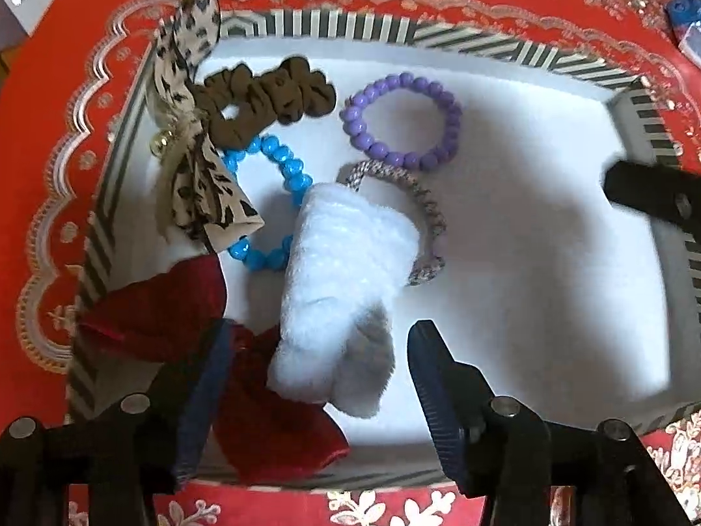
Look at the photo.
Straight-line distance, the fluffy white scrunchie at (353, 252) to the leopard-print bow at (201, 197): 69 mm.
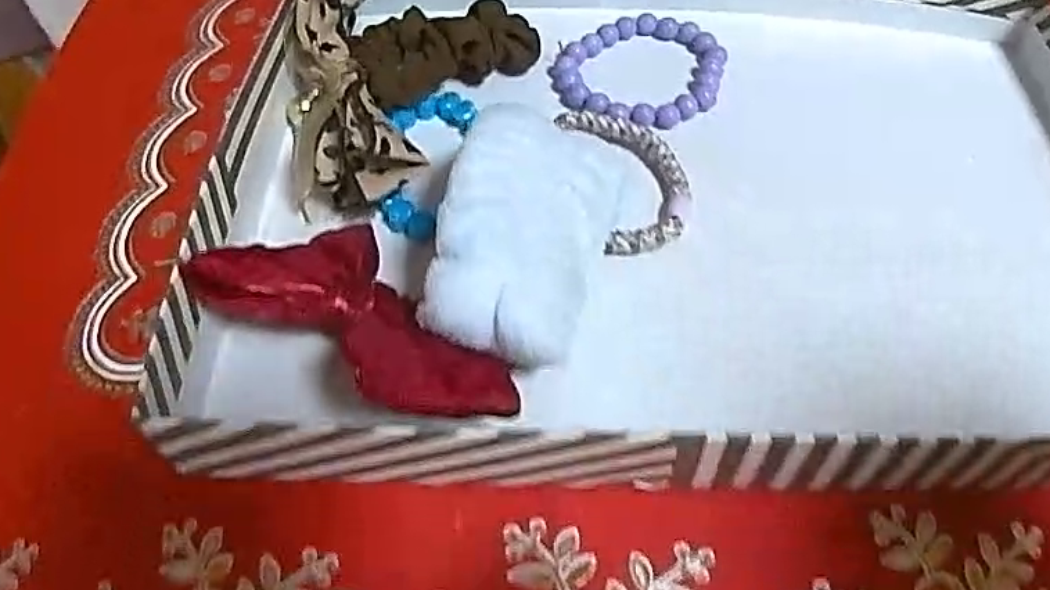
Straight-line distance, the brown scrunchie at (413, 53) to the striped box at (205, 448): 172 mm.
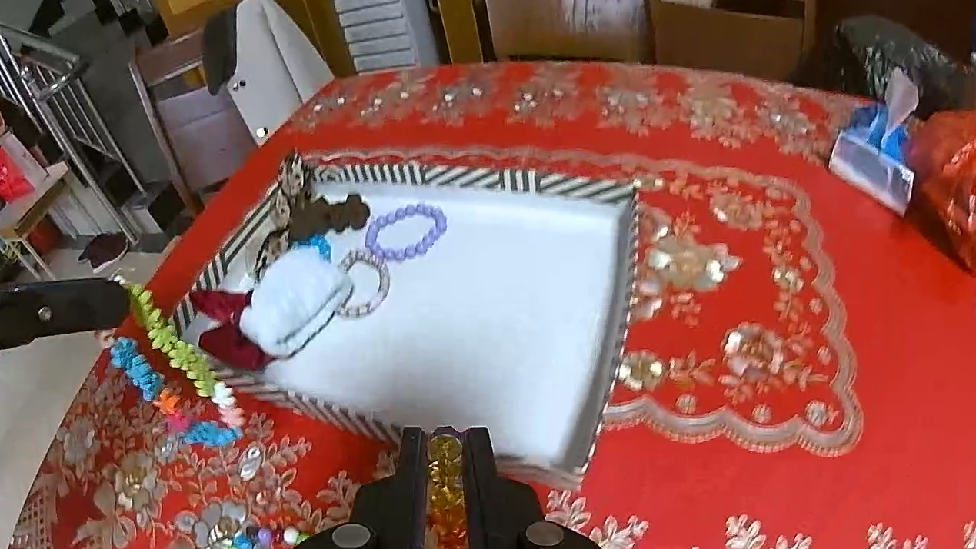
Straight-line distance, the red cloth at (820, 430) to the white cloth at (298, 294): 363 mm.
